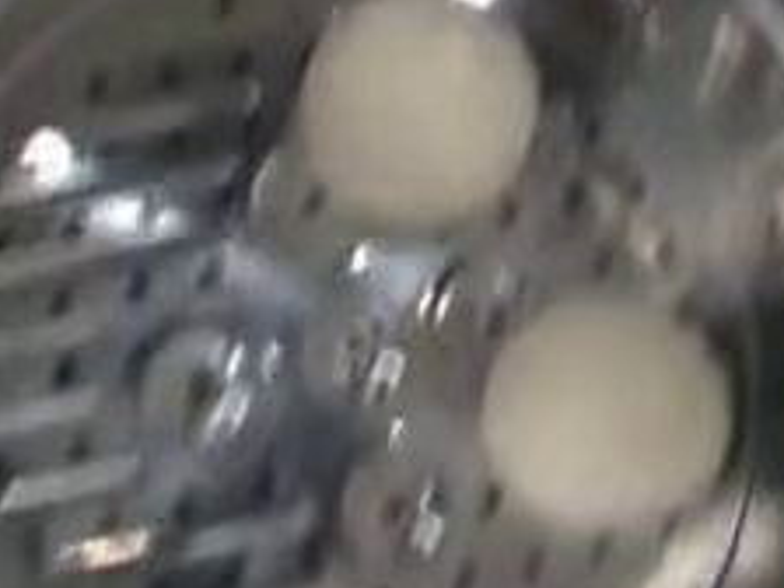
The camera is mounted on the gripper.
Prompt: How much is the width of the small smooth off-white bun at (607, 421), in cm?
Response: 7.1 centimetres.

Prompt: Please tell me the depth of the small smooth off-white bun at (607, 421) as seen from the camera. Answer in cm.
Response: 33.3 centimetres.

